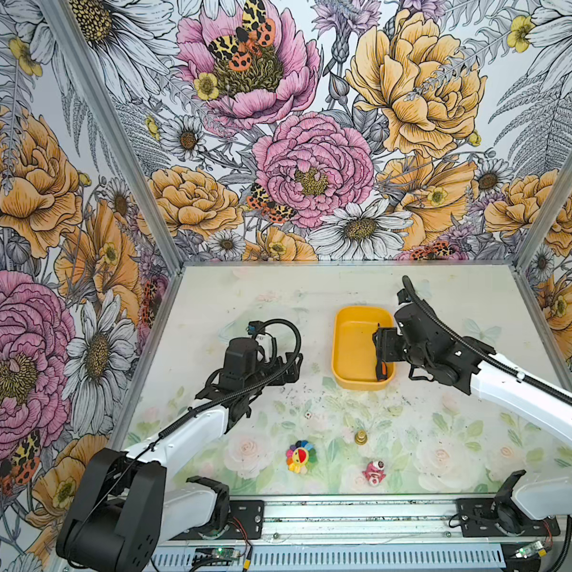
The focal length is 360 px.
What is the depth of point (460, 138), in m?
0.952
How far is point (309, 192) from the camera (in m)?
1.069
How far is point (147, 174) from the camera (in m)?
1.016
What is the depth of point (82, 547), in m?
0.411
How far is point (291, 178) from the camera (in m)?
1.033
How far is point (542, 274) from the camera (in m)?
1.168
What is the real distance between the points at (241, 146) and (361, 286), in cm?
54.4
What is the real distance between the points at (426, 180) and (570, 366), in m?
0.672
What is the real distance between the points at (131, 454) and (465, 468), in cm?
69.6
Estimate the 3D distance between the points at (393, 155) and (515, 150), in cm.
33.2
